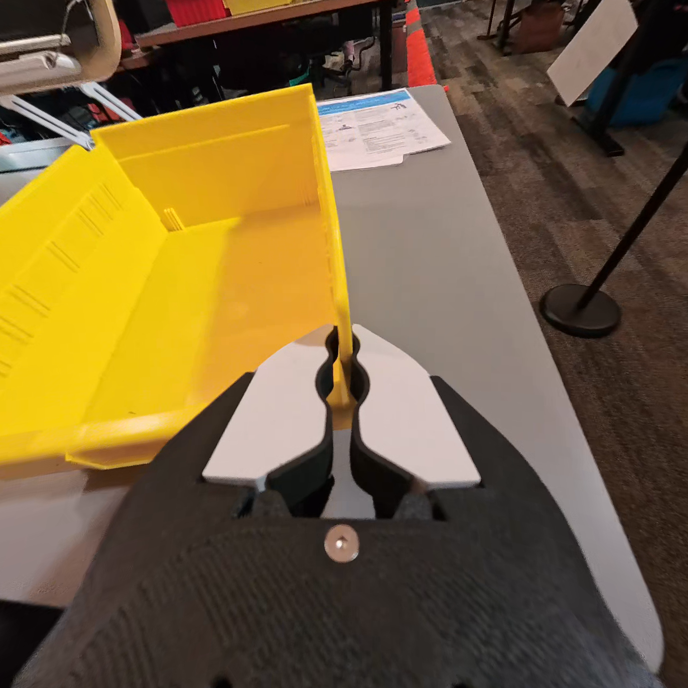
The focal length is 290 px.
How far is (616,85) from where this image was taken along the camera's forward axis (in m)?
1.550

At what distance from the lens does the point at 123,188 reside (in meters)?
0.277

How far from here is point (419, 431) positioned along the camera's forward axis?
0.252 feet

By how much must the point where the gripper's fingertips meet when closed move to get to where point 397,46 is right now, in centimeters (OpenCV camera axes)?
(52.6, -293.4, 270.4)

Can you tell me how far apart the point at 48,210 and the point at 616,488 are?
1.139m

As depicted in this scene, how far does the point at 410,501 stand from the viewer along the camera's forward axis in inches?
2.37

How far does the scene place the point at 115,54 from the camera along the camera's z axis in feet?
1.081

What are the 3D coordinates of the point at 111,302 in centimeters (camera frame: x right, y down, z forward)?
(-19.3, -3.4, 23.9)

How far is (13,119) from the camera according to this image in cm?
161.4

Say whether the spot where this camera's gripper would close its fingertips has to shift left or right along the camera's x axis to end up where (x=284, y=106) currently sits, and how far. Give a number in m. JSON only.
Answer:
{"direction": "left", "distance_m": 0.054}

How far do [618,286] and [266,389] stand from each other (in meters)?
1.479

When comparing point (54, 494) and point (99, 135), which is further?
point (99, 135)

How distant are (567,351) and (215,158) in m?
1.128

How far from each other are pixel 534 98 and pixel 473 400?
3.150 m

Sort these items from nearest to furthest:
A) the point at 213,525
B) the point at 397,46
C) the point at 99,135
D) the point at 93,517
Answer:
the point at 213,525 < the point at 93,517 < the point at 99,135 < the point at 397,46

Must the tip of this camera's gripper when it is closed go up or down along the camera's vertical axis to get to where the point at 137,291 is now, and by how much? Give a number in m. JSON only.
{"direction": "up", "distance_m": 0.041}

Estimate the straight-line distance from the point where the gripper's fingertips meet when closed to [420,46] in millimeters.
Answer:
3145

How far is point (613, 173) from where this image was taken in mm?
1516

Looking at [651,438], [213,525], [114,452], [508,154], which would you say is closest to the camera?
[213,525]

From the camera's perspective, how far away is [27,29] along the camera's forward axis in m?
0.321

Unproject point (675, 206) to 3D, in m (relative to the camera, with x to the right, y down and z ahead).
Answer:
(1.504, -0.624, 1.308)

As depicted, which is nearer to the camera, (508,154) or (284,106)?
(284,106)

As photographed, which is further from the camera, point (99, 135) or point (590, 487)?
point (99, 135)

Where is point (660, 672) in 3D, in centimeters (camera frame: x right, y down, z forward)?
(60.7, 62.9, 55.3)

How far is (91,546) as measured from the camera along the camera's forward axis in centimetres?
15.6

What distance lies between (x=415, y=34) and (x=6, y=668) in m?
3.311

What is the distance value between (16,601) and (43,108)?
8.290 feet
